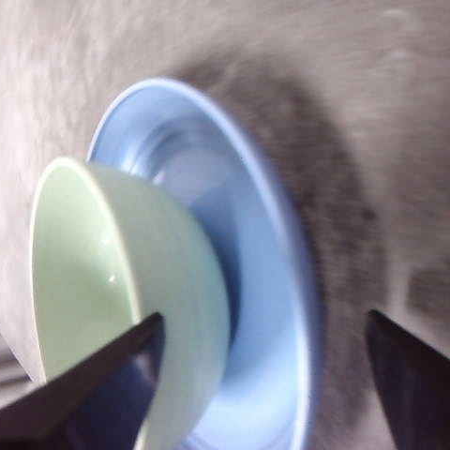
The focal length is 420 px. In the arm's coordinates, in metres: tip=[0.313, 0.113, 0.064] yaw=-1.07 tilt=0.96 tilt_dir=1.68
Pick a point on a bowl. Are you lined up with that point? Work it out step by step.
Bowl: pixel (116, 281)
Where the gripper would land if it went straight down: (352, 306)
Gap right in the picture ≈ -0.144 m
Gap up in the picture ≈ -0.011 m, ignoring height (the point only appears above the landing spot because of the viewpoint)
Picture right, in the arm's axes = (cos(yaw), sin(yaw)) = (cos(-1.07), sin(-1.07)) = (0.480, -0.877)
Picture up, in the arm's axes = (-sin(yaw), cos(yaw)) = (0.877, 0.480)
Move = gap right × picture right + gap up × picture up = -0.144 × (0.480, -0.877) + (-0.011) × (0.877, 0.480) = (-0.079, 0.121) m
Target = tip + move = (0.313, 0.113) + (-0.079, 0.121) = (0.234, 0.234) m
Length of the move = √((-0.079)² + 0.121²) = 0.145 m
Lined up (within 0.02 m)? 0.145 ≥ 0.02, so no
